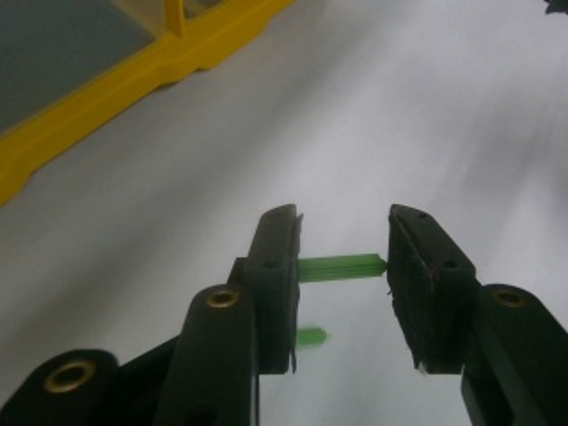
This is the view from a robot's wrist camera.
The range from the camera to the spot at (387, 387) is 6.7 inches.
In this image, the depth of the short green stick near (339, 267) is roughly 3.7 inches.
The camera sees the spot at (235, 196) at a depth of 7.8 inches.
